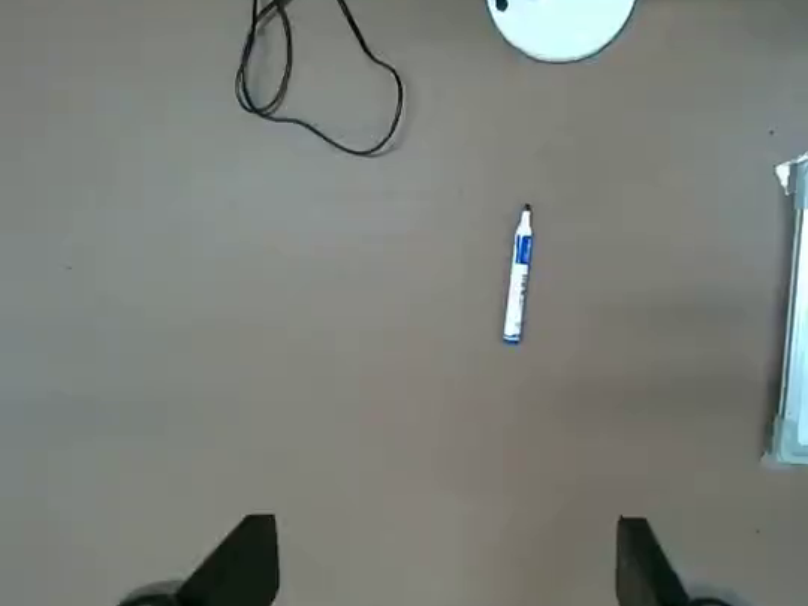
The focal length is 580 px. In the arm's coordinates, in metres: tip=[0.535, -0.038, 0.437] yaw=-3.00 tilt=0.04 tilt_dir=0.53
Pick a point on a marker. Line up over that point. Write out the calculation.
Marker: pixel (524, 232)
Where the gripper would land: (497, 326)
Gap right in the image ~ 0.026 m
Gap up in the image ~ 0.092 m
Image right, in the arm's axes = (cos(yaw), sin(yaw)) = (cos(-3.00), sin(-3.00)) = (-0.990, -0.141)
Image up, in the arm's axes = (-sin(yaw), cos(yaw)) = (0.141, -0.990)
Move = gap right * image right + gap up * image up = 0.026 * (-0.990, -0.141) + 0.092 * (0.141, -0.990) = (-0.013, -0.095) m
New position = tip + move = (0.535, -0.038) + (-0.013, -0.095) = (0.522, -0.133) m
Distance to move = sqrt((-0.013)**2 + (-0.095)**2) = 0.096 m
Already lined up (within 0.02 m)? 0.096 >= 0.02, so no
